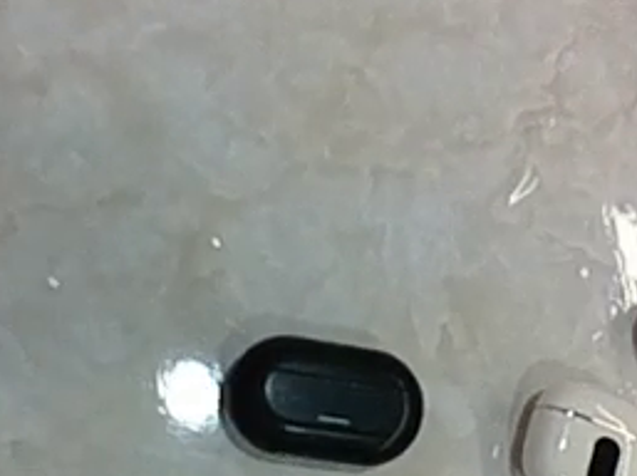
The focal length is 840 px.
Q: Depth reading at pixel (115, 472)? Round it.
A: Around 0.27 meters.
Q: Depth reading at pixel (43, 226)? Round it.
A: Around 0.29 meters.
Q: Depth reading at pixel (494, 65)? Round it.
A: Around 0.36 meters.
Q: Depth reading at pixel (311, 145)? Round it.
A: Around 0.32 meters.
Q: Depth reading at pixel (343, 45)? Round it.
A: Around 0.34 meters.
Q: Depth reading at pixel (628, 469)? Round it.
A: Around 0.29 meters.
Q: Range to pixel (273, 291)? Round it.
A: Looks like 0.30 meters.
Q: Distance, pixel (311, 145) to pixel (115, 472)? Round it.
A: ~0.14 meters
